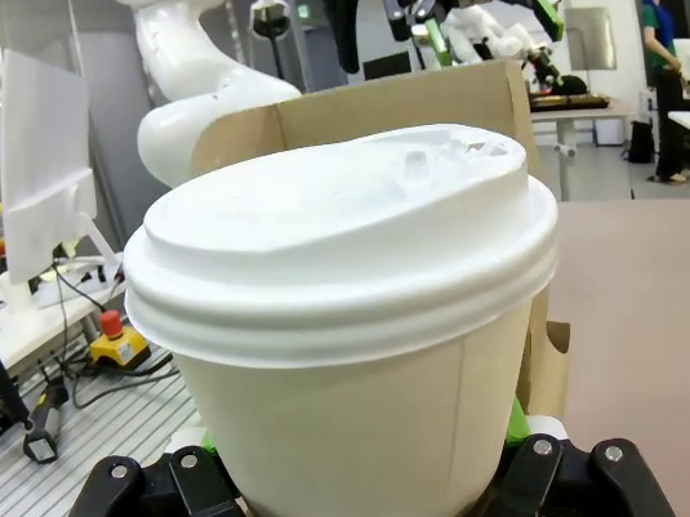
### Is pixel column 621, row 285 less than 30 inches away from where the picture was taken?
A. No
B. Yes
B.

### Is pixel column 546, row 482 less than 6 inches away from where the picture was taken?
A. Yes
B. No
A.

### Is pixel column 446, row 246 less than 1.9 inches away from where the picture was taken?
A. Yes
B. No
B.

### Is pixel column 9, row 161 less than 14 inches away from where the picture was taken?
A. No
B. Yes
A.

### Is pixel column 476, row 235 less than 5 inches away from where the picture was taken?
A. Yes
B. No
A.

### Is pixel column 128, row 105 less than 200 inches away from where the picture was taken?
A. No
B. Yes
B.

